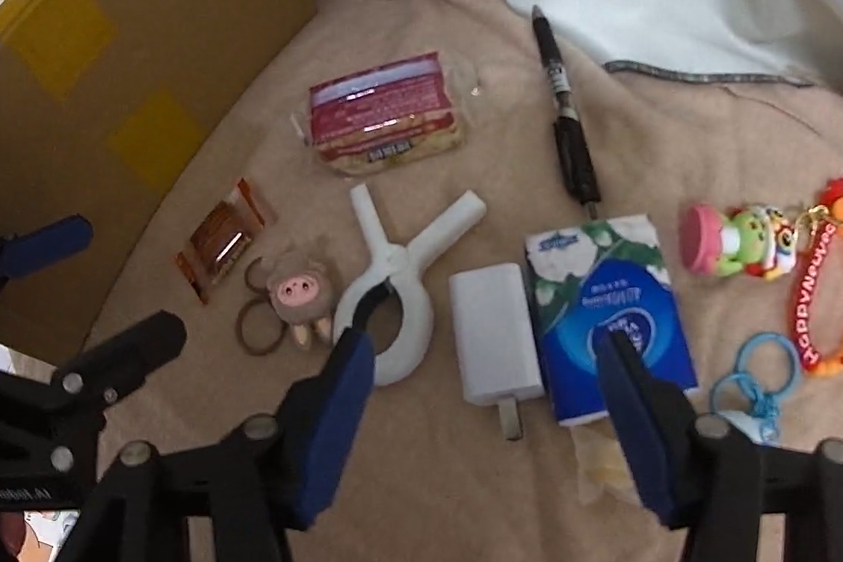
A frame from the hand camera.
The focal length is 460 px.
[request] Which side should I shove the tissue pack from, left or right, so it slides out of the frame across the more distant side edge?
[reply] Right
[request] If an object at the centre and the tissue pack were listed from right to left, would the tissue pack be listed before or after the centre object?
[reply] Before
